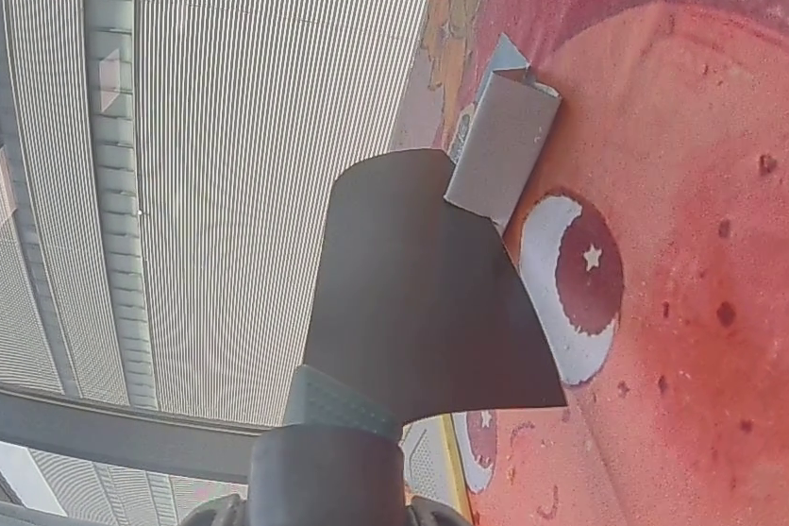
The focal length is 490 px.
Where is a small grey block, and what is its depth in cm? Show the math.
Position in the image: (501, 141)
Opposite edges: (473, 212), (530, 72)
Size in pixels = √((530 - 473)² + (212 - 72)²) = 151 px
Actual size ≈ 5.7 cm
Distance = focal length × actual size / size in pixels = 490 × 5.7 / 151 = 18.5 cm
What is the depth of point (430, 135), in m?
0.320
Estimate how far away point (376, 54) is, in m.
0.837
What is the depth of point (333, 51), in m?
0.835
